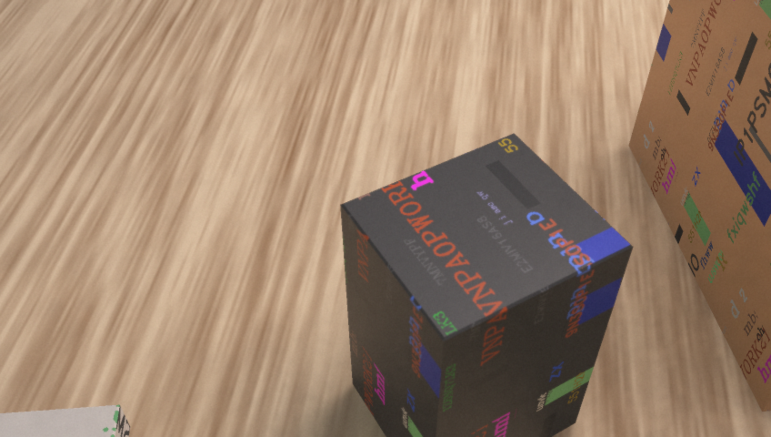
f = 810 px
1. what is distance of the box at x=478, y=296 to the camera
approx. 10.0 inches
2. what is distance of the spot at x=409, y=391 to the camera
approx. 11.6 inches
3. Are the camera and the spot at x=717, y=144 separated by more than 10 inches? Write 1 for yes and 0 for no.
1
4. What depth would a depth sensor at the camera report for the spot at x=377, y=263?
approx. 10.7 inches
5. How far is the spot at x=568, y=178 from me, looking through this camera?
approx. 18.2 inches
